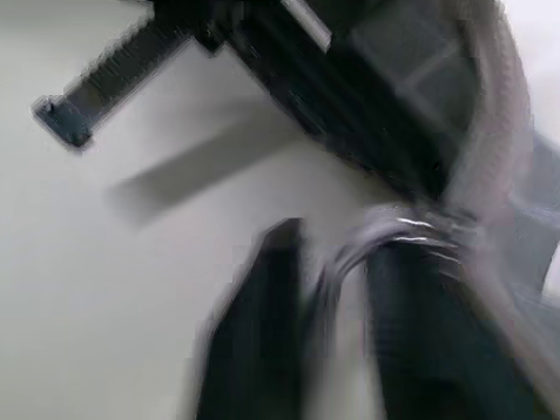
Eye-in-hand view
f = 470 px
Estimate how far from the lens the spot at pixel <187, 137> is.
14.1 cm
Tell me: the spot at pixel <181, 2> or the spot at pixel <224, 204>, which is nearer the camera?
The spot at pixel <181, 2>
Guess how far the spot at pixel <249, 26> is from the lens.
11.3 cm
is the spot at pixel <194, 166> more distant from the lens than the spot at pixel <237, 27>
Yes
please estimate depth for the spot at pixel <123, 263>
12.8 cm
